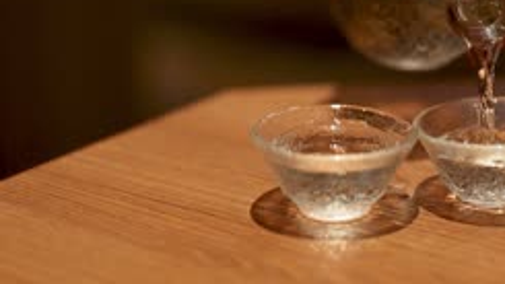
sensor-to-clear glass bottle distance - 91.0 centimetres
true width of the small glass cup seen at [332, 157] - 5.8 centimetres
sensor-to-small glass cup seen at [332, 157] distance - 78.3 centimetres
